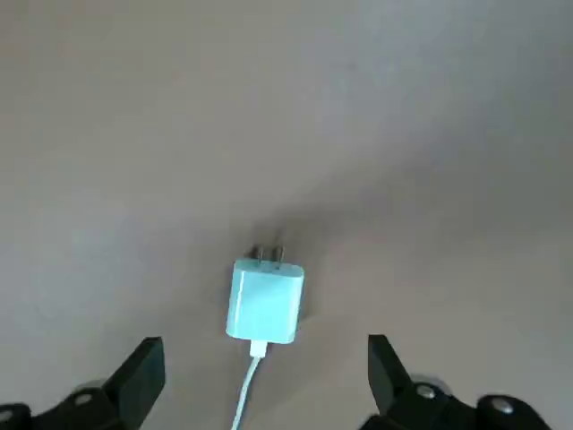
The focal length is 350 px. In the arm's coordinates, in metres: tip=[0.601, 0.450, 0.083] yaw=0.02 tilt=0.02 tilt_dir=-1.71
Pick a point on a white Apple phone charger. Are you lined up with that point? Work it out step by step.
White Apple phone charger: at (266, 299)
Going straight down, the gripper lands at: (273, 297)
Error right in the image ≈ -0.005 m
Error up in the image ≈ -0.001 m
Image right, in the arm's axes = (cos(yaw), sin(yaw)) = (cos(0.02), sin(0.02)) = (1.000, 0.020)
Image up, in the arm's axes = (-sin(yaw), cos(yaw)) = (-0.020, 1.000)
Move = error right · image right + error up · image up = -0.005 · (1.000, 0.020) + (-0.001) · (-0.020, 1.000) = (-0.005, -0.001) m
New position = tip + move = (0.601, 0.450) + (-0.005, -0.001) = (0.596, 0.449) m
Distance to move = √((-0.005)² + (-0.001)²) = 0.005 m
Lined up (within 0.02 m)? 0.005 < 0.02, so yes
